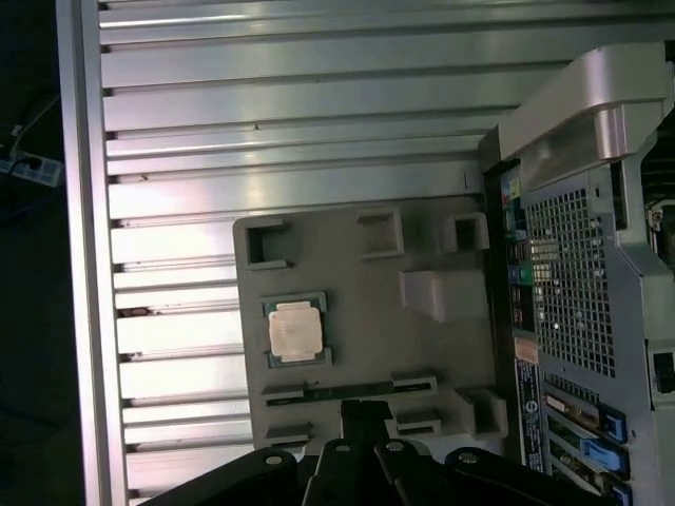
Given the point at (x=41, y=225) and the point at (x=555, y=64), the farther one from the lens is the point at (x=41, y=225).
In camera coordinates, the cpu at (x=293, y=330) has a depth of 34.8 cm.
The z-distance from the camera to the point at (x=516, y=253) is 34.2 cm.
